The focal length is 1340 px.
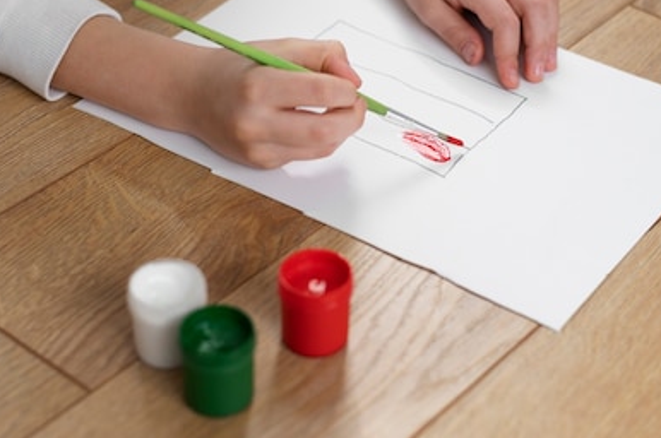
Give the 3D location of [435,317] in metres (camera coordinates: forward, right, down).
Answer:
(0.89, 0.07, 0.07)

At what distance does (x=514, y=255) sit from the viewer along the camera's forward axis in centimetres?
93

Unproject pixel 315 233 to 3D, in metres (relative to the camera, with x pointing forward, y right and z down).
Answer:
(0.95, -0.01, 0.01)

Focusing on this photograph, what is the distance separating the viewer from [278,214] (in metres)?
0.96

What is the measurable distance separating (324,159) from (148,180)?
0.13m

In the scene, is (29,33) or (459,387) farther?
(29,33)

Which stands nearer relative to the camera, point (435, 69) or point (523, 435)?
point (523, 435)

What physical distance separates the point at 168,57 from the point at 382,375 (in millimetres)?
314

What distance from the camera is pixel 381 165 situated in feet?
3.26

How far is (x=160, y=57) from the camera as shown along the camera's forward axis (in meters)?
1.01

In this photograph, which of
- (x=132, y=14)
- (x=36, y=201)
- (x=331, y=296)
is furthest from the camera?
(x=132, y=14)

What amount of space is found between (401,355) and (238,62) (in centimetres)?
25

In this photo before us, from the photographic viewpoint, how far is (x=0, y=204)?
0.97 metres

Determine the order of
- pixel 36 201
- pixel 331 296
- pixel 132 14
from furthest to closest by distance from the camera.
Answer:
pixel 132 14 > pixel 36 201 > pixel 331 296

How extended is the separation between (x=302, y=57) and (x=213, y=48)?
2.9 inches

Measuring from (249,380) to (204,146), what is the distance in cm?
26

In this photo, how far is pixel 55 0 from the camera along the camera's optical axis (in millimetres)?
1059

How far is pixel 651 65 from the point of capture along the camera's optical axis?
3.68 feet

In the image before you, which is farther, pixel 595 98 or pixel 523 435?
pixel 595 98

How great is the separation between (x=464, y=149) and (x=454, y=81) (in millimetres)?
91

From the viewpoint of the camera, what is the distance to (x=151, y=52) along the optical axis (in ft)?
3.34

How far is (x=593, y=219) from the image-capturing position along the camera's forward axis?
37.7 inches

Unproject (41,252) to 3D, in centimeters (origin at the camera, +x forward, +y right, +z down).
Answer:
(93, -20, 2)
